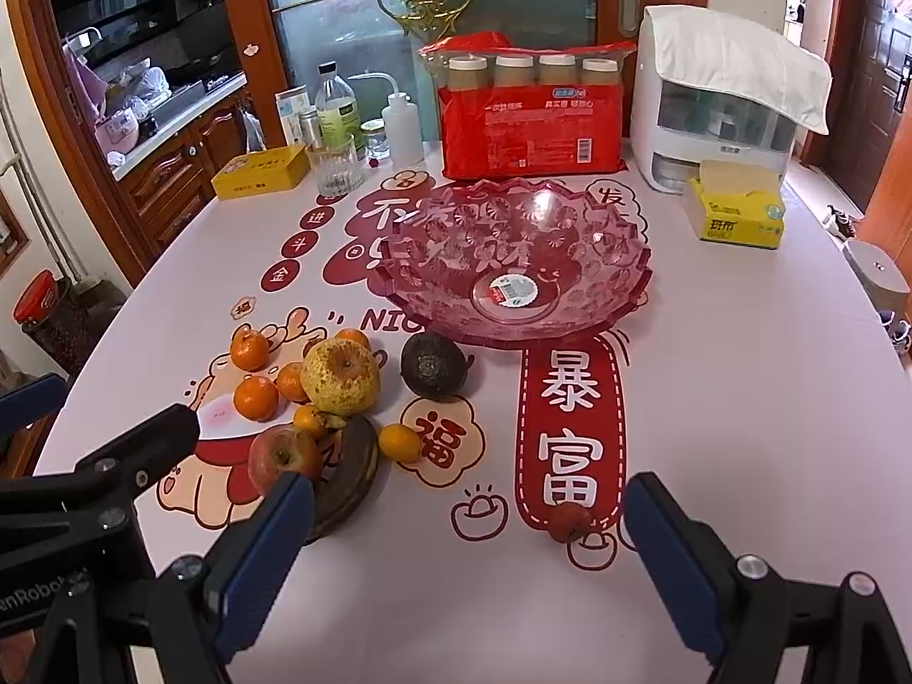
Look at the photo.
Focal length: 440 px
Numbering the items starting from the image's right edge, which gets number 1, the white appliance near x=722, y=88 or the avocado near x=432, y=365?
the white appliance
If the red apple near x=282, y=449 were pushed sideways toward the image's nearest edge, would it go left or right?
left
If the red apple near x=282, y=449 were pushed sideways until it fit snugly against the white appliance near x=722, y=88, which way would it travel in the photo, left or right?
right
